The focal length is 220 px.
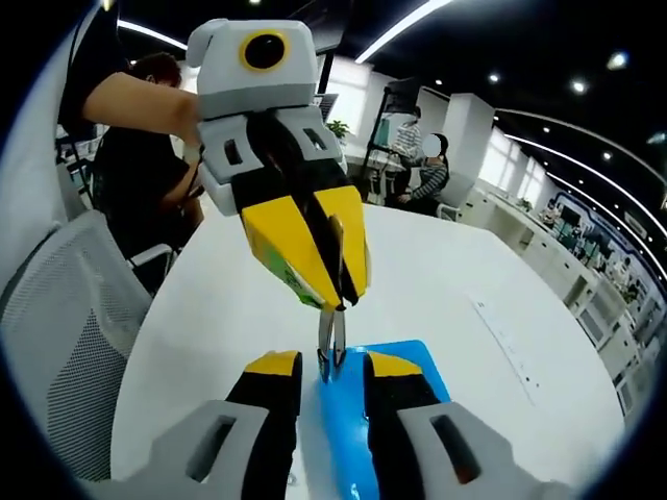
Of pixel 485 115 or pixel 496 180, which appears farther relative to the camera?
pixel 496 180

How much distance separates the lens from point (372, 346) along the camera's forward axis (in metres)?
0.210

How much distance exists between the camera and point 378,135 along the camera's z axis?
1672mm

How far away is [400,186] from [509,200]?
385.8 cm

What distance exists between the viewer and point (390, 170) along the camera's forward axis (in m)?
2.095

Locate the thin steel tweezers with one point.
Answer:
[331, 349]

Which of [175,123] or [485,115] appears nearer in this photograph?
[175,123]

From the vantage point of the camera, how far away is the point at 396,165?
206.6cm

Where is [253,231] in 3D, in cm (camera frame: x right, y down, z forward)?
(-3.1, -0.9, 8.0)

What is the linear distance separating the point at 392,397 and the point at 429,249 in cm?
54.7

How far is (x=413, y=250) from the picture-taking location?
52.9 centimetres

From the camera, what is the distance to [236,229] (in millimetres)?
436

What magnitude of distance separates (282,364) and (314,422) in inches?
5.70

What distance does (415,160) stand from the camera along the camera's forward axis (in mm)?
2009

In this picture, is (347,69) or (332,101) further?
(347,69)

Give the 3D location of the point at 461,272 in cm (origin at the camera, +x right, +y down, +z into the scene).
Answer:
(32.1, 4.5, 49.2)

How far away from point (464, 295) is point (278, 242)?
458 millimetres

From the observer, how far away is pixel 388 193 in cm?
230.5
